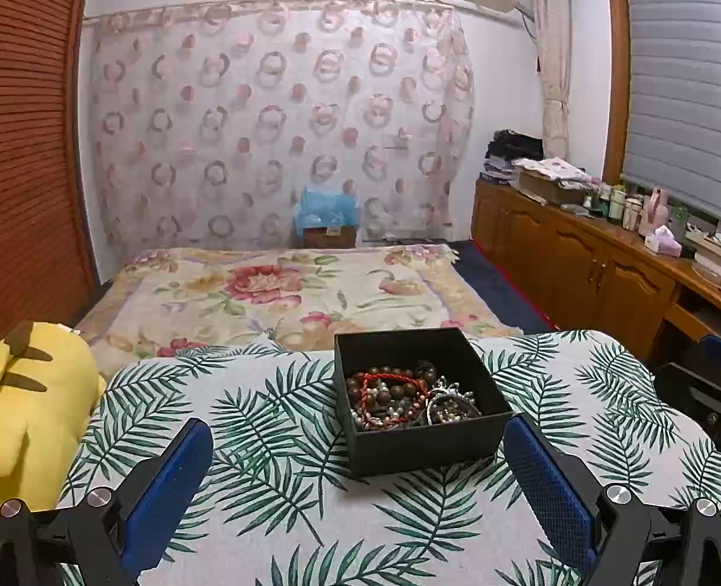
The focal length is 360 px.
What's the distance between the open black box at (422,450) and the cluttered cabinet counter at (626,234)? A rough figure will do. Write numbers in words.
five feet
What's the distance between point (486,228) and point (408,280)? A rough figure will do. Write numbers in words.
four feet
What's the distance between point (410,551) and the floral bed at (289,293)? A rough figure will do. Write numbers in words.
three feet
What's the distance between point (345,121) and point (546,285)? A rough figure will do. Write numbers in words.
five feet
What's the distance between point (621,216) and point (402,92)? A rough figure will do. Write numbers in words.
five feet
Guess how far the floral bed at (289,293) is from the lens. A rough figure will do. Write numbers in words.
four feet
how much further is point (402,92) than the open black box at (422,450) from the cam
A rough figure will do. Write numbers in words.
five feet
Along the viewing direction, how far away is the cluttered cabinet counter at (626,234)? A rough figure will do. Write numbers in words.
four feet
